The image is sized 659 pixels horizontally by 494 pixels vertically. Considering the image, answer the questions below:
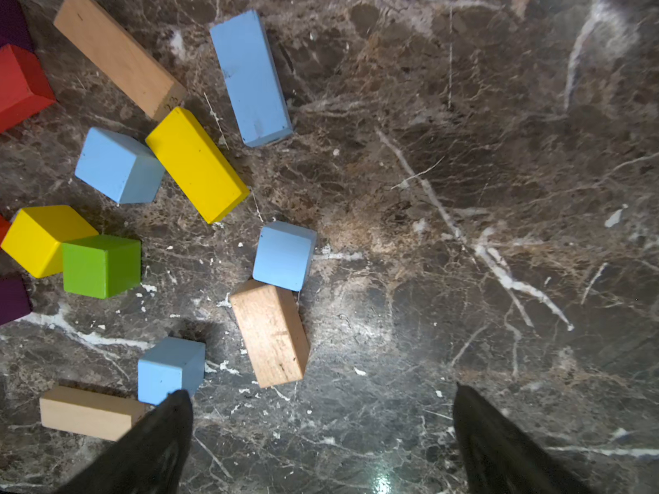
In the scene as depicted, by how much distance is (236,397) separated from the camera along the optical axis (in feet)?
0.691

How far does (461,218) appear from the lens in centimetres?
17.6

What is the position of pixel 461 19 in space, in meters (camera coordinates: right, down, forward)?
(0.074, -0.119, 0.156)

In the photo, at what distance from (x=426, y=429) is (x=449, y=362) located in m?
0.053

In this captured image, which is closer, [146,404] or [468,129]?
[468,129]

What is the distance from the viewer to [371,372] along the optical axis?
19.9 centimetres

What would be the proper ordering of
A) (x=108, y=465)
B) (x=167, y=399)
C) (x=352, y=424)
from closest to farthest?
(x=108, y=465) → (x=167, y=399) → (x=352, y=424)

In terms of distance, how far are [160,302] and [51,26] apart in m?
0.179

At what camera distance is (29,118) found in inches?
7.13

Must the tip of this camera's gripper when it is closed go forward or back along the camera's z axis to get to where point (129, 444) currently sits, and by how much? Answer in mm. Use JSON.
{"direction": "back", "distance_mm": 27}

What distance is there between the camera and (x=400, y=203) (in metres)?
0.177

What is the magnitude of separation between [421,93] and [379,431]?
218mm

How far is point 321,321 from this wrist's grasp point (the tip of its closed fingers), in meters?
0.099

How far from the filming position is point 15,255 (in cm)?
16.7

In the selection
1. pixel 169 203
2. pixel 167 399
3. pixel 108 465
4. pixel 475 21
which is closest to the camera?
pixel 108 465

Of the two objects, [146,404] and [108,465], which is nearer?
[108,465]

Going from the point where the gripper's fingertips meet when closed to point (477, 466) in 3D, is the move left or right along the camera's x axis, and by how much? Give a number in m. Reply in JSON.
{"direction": "right", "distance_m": 0.045}

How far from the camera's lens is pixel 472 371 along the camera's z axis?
194mm

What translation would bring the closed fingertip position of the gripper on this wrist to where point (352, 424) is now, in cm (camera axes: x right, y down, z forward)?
(1.9, 7.4, 11.3)

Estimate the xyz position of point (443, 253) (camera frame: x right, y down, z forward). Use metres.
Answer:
(0.073, 0.004, 0.181)

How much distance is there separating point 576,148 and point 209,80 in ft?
0.733

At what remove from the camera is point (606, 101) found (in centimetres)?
15.9

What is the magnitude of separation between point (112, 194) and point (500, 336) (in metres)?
0.256

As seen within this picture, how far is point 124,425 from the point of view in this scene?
205mm

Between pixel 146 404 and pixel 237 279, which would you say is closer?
pixel 237 279

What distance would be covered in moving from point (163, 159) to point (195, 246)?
0.184 ft

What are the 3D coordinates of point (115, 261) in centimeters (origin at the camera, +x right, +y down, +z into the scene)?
(-13.5, 0.8, 17.1)
